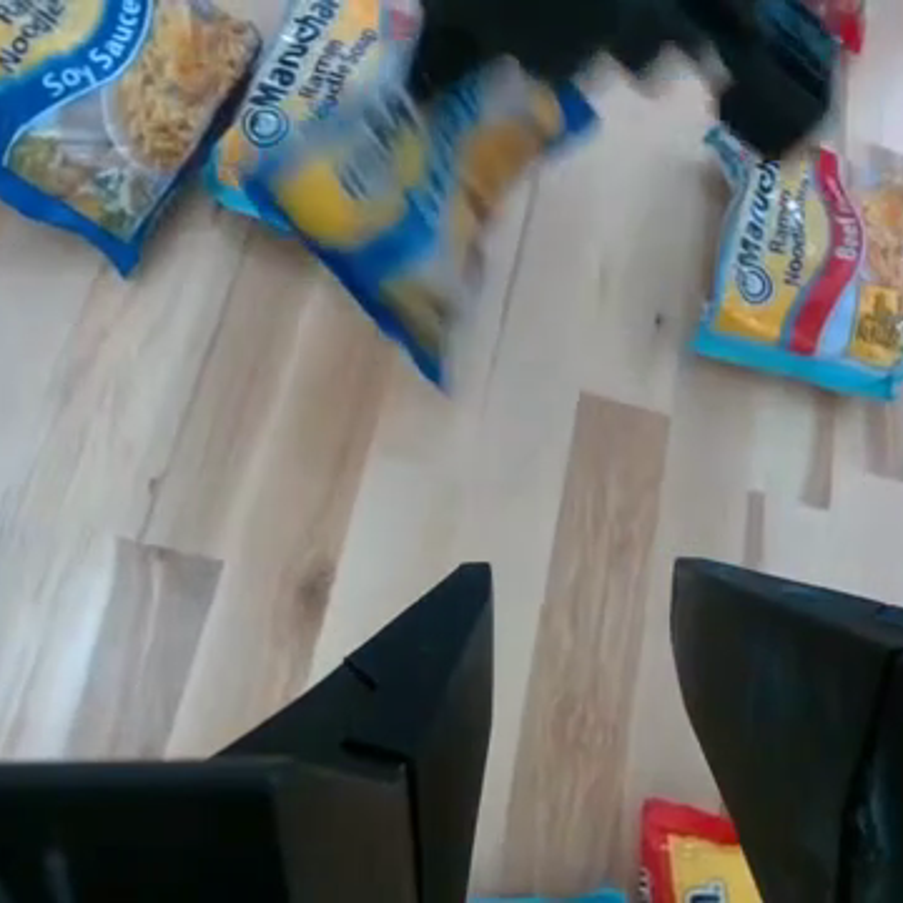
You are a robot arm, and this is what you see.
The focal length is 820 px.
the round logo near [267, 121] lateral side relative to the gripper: left
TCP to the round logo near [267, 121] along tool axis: 288 millimeters
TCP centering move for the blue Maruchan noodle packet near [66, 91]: left by 186 millimeters, up by 84 millimeters
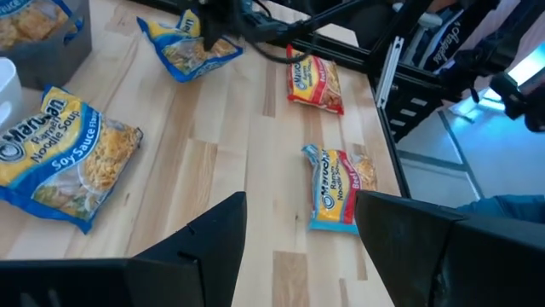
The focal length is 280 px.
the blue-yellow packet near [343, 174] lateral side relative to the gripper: right
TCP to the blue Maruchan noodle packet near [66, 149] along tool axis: 169 millimeters
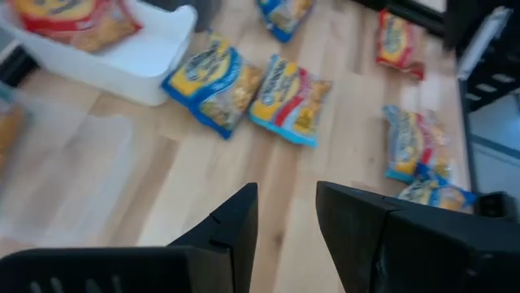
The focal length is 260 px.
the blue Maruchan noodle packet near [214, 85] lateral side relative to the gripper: left
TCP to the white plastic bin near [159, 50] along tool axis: 354 millimeters
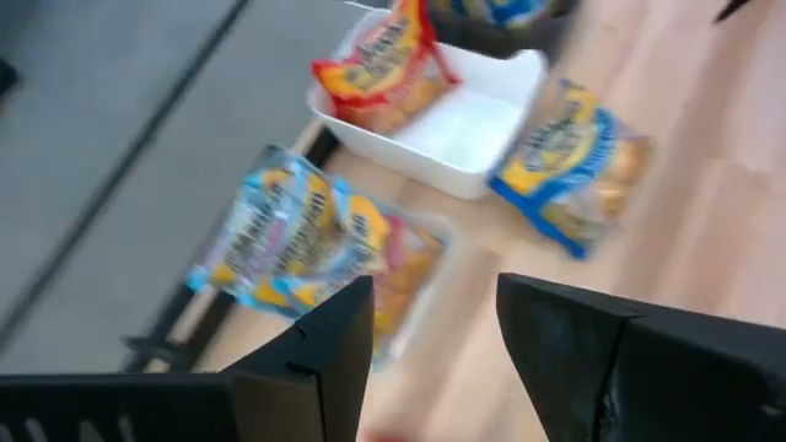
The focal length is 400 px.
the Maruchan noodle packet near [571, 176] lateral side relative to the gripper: right
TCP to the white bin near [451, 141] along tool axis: 341 millimeters
